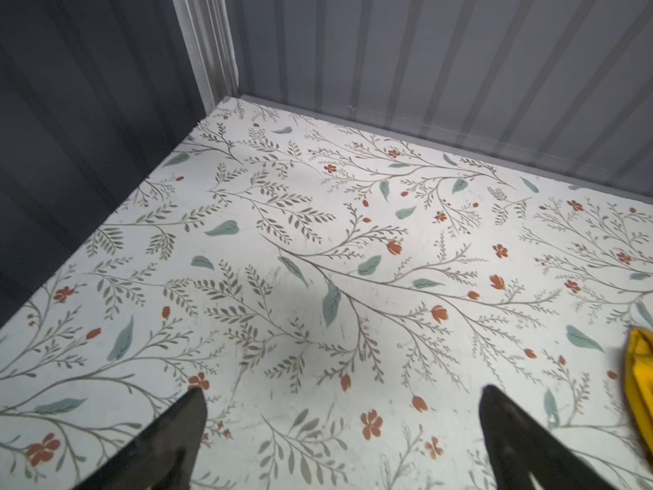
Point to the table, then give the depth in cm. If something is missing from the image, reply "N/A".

(289, 254), 27 centimetres

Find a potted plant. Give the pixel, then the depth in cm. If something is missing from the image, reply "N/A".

N/A

